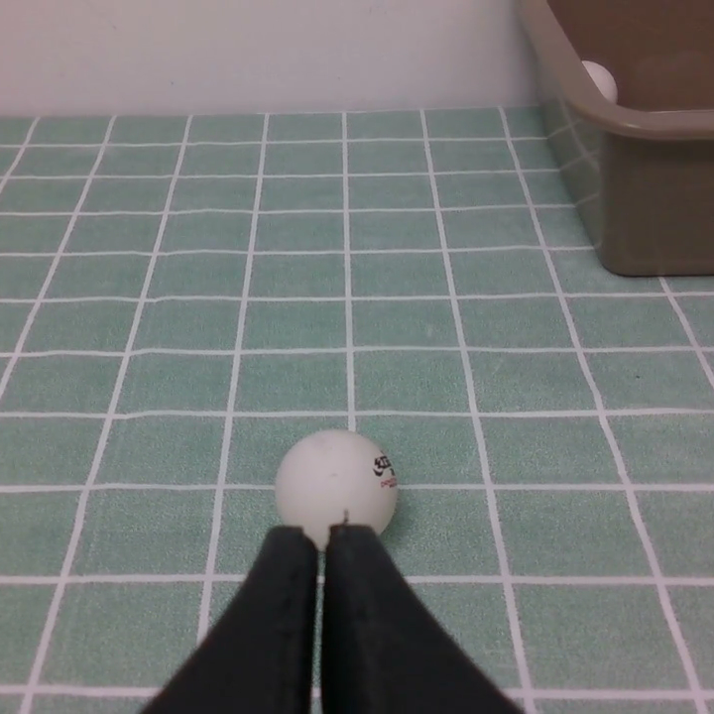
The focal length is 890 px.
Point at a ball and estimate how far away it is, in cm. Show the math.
Position in the image: (333, 479)
Opposite edges: (277, 504), (392, 468)
Apparent span = √((392 - 277)² + (504 - 468)²) = 121 px
True span ≈ 3.8 cm
Depth = focal length × true span / apparent span = 890 × 3.8 / 121 = 28.0 cm
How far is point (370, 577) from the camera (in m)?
0.097
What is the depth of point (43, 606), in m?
0.271
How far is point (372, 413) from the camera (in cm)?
33.4
